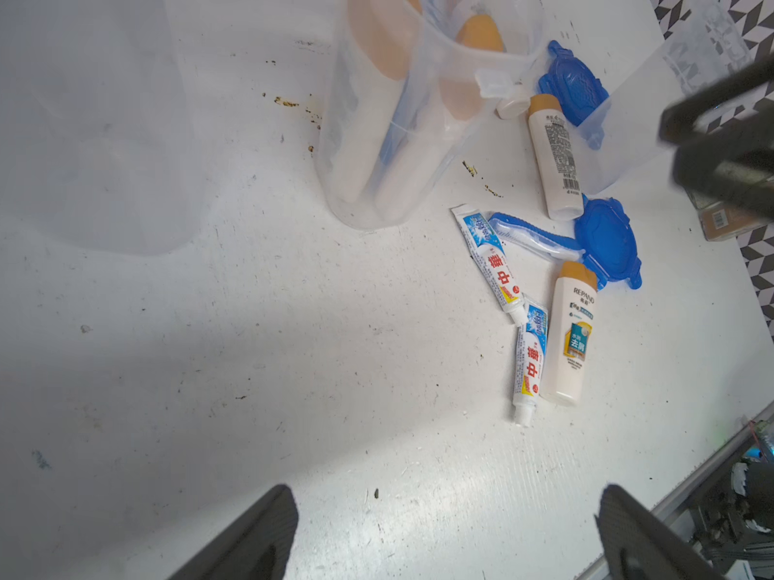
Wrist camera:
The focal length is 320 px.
Input: by how far is the white bottle at (549, 127) above or below the gripper axis in the wrist cam image
Output: 95 millimeters up
Input: gripper to the white bottle at (549, 127): go left or go right?
Output: right
Input: Aligning with the toothpaste tube at (485, 246). Lateral correction? Vertical correction?
Output: 45 millimeters to the right, then 11 millimeters up
Input: Depth reading at the toothpaste tube at (485, 246)?
Output: 270 millimeters
Input: Suppose you drive the end effector forward by 200 millimeters. Would you still come up short of the white bottle at (549, 127)? Write 1 for yes and 0 for no.
Output: 1
